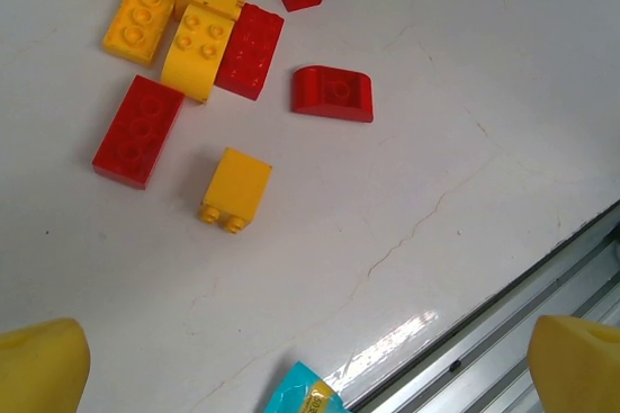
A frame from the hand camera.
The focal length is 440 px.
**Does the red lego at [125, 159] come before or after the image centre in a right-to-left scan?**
After

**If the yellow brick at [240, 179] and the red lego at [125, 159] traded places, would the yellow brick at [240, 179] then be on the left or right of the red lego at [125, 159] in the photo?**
Left

